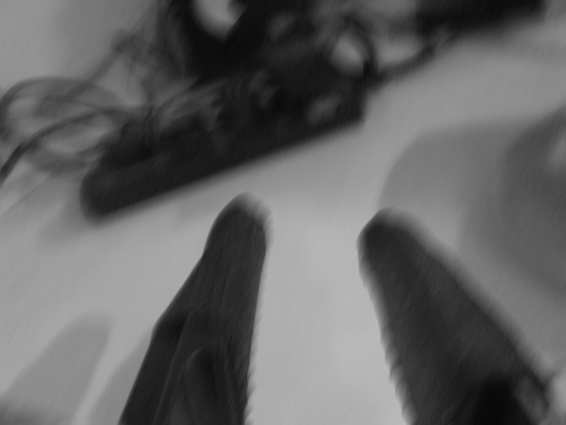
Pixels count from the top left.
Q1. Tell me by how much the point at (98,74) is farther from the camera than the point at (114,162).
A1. 14.0 cm

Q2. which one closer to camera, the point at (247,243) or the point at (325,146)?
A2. The point at (247,243)

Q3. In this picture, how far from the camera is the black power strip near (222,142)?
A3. 29.2 cm

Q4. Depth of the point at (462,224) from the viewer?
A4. 20.1 cm

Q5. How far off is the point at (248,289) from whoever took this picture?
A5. 7.3 cm

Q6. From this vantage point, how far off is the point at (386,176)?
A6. 24.8 cm

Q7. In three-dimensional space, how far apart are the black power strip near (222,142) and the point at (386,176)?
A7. 13.3 cm

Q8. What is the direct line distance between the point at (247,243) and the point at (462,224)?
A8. 16.1 cm

